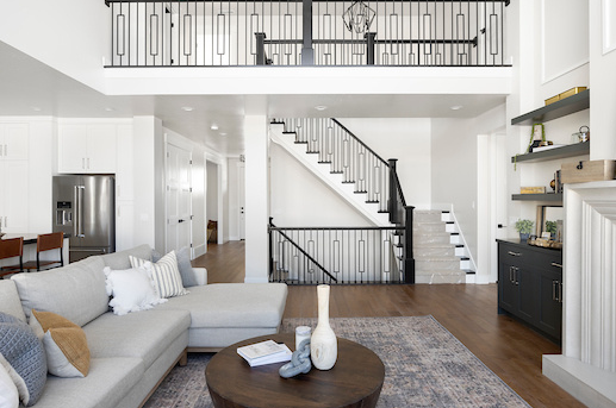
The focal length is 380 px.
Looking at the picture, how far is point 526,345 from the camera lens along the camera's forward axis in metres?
3.57

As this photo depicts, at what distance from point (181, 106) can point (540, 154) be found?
4549mm

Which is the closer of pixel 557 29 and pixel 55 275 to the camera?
pixel 55 275

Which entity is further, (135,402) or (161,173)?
(161,173)

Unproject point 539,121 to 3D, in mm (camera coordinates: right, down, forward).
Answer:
(2667, -949, 4403)

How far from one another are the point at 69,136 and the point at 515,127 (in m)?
6.61

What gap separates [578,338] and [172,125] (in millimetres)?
6406

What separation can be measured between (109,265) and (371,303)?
123 inches

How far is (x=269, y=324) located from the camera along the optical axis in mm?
3166

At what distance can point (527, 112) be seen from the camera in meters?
4.58

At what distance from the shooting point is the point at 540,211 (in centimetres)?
439

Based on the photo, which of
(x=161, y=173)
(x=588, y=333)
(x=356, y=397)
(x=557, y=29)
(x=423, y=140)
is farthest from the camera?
(x=423, y=140)

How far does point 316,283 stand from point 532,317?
10.5 ft

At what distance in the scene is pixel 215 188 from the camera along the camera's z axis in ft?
38.5

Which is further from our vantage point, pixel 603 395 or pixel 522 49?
pixel 522 49

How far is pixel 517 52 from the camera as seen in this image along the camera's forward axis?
184 inches

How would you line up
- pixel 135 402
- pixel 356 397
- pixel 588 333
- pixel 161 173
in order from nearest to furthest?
pixel 356 397
pixel 135 402
pixel 588 333
pixel 161 173

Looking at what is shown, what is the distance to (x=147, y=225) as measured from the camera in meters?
5.91

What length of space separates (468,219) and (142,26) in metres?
5.98

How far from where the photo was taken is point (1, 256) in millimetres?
4010

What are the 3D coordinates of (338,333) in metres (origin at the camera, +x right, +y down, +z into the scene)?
(0.31, 1.30, 3.82)

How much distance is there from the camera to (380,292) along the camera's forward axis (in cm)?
559

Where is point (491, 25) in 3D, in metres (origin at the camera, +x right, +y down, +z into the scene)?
(2.57, -2.50, 5.34)
